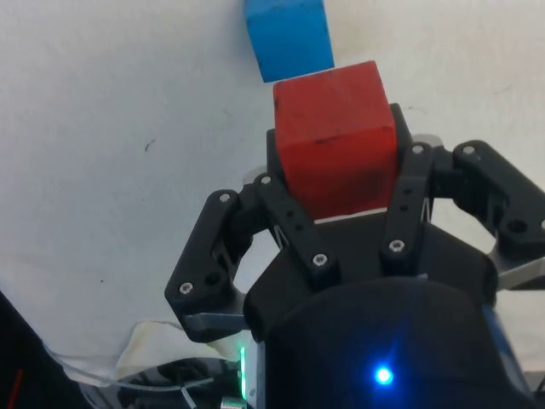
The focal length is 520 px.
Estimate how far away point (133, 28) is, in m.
0.379
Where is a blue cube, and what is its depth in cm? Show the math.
Location: (288, 37)
Endpoints: (251, 42), (327, 28)
Apparent size = sqrt((327 - 251)^2 + (42 - 28)^2) = 77 px
Physical size: about 4.9 cm
Distance = focal length * physical size / apparent size = 520 * 4.9 / 77 = 33.1 cm
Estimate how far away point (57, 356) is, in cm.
70.7
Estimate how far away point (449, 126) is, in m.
0.448
